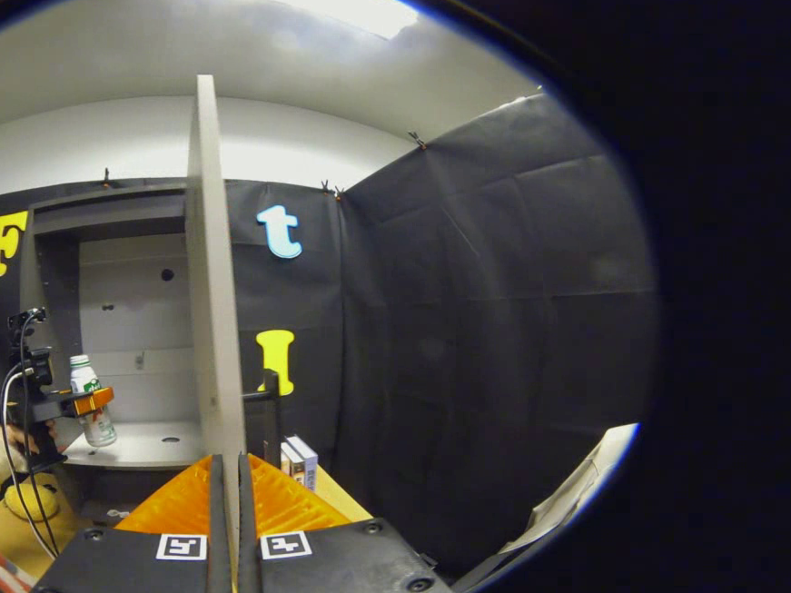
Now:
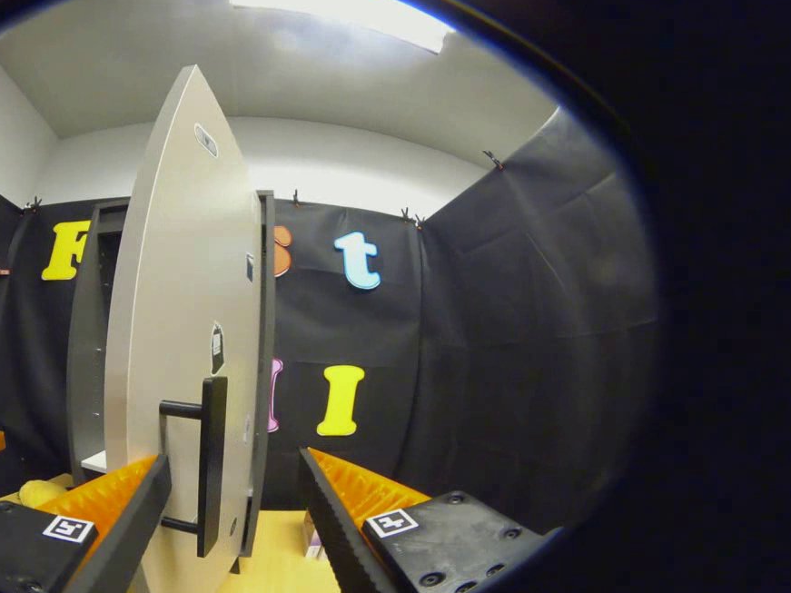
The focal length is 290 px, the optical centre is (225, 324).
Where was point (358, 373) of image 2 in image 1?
[288, 336]
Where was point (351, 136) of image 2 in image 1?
[272, 111]
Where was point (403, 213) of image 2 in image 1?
[323, 185]
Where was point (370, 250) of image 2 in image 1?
[291, 221]
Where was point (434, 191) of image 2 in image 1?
[353, 162]
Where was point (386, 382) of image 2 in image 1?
[315, 342]
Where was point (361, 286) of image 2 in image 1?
[284, 256]
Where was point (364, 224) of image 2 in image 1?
[285, 197]
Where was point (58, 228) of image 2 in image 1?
out of view
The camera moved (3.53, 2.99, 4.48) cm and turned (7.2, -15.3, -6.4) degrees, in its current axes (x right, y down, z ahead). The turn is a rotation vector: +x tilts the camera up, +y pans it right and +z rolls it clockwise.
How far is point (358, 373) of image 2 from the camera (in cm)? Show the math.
In image 1: (288, 336)
Lens distortion: too large to triangulate
Estimated depth ~ 86.7 cm
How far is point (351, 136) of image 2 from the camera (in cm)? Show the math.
In image 1: (272, 111)
Lens distortion: too large to triangulate
Estimated depth ~ 109.1 cm
